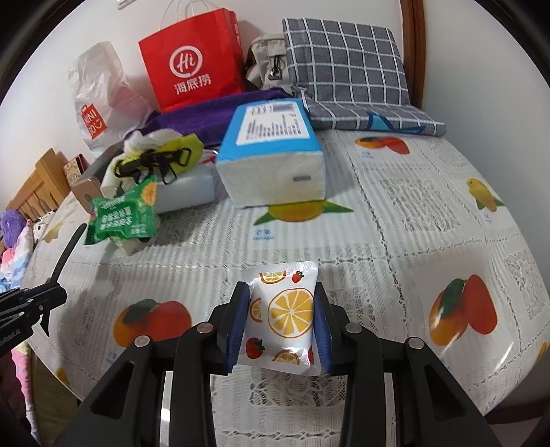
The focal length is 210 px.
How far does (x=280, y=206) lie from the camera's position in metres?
0.20

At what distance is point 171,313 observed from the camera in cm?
13.9

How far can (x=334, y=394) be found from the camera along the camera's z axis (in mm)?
93

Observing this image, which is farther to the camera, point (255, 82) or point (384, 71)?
point (255, 82)

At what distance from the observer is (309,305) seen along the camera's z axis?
105 mm

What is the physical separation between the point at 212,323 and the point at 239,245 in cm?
9.9

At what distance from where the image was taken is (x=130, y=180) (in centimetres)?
17.9

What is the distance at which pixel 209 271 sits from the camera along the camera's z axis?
16.0 centimetres

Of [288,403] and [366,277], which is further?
[366,277]

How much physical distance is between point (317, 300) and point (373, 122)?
29.9cm

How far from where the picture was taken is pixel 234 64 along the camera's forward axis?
361 millimetres

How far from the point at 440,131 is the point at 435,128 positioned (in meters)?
0.02

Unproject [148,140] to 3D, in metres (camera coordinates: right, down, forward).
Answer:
(-0.115, -0.082, 0.148)

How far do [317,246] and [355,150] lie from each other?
164mm

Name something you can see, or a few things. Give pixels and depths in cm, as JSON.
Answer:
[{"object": "green wipes pack", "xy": [120, 213], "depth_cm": 16.4}]

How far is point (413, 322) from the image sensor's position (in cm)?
11.2

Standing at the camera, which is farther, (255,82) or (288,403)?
(255,82)

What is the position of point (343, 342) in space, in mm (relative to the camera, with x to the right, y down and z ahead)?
(24, 41, 69)
